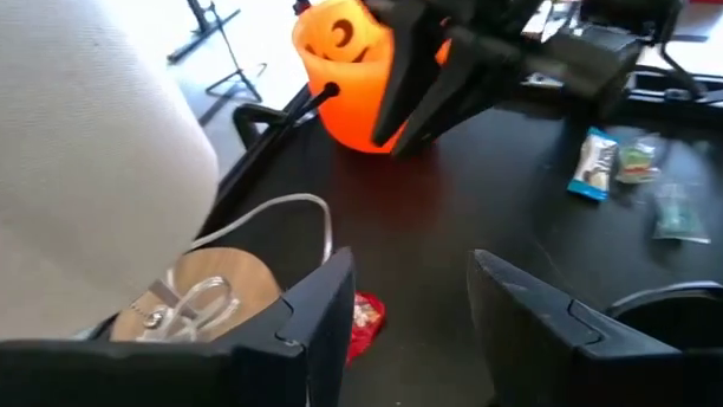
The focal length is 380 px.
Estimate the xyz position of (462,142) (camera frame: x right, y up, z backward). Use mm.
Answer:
(119, 72, -451)

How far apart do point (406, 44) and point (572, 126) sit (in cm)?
31.5

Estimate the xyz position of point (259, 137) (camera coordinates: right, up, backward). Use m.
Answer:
(-0.129, 0.083, -0.484)

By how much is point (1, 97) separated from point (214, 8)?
3055 mm

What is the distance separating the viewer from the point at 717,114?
1.350ft

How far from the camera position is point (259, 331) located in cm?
6.3

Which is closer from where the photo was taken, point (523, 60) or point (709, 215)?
point (523, 60)

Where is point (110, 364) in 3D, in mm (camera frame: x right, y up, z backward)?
(-24, -15, -36)

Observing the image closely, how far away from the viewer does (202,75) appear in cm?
238.8

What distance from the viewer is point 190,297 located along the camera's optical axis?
0.926 feet

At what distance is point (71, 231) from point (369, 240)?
0.901 feet

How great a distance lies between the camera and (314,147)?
1.574 feet

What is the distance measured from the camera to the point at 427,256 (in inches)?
14.18

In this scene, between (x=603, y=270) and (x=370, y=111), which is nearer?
(x=603, y=270)

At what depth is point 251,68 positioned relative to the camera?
2364 mm

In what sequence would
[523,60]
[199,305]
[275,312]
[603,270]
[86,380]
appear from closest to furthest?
[86,380]
[275,312]
[523,60]
[199,305]
[603,270]

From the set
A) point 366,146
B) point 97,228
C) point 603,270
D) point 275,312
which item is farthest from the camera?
point 366,146

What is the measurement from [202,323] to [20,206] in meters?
0.190

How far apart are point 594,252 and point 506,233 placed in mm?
77

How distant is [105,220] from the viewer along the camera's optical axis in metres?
0.138

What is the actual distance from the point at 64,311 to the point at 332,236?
258 millimetres

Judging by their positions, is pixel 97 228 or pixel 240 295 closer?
pixel 97 228

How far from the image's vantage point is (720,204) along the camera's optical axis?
35.2 centimetres
